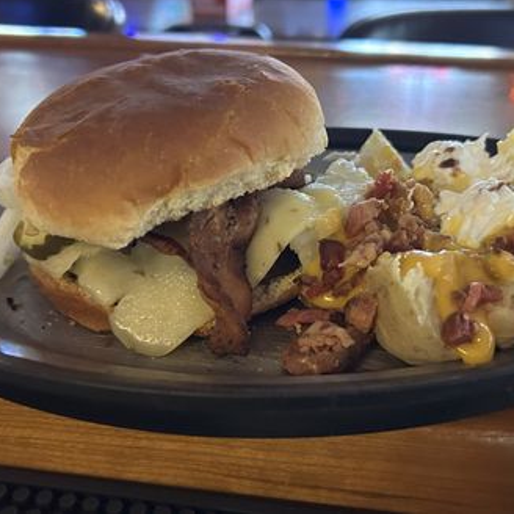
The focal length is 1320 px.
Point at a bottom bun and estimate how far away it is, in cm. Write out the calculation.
Pixel: (101, 314)
Edges: (47, 298), (295, 295)
Apparent size = √((295 - 47)² + (298 - 295)²) = 248 px
Physical size ≈ 8.9 cm
Depth = focal length · physical size / apparent size = 1320 · 8.9 / 248 = 47.4 cm
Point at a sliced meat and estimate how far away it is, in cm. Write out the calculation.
Pixel: (224, 270)
Edges: (223, 204), (228, 353)
Apparent size = √((228 - 223)² + (353 - 204)²) = 149 px
Physical size ≈ 5.2 cm
Depth = focal length · physical size / apparent size = 1320 · 5.2 / 149 = 46.1 cm
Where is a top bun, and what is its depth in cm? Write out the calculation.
Pixel: (162, 141)
Edges: (18, 182), (315, 101)
Apparent size = √((315 - 18)² + (182 - 101)²) = 308 px
Physical size ≈ 10.7 cm
Depth = focal length · physical size / apparent size = 1320 · 10.7 / 308 = 45.9 cm
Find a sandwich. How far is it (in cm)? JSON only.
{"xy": [157, 195], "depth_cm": 44.9}
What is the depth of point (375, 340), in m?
0.448
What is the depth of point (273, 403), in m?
0.394
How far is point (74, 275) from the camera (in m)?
0.474
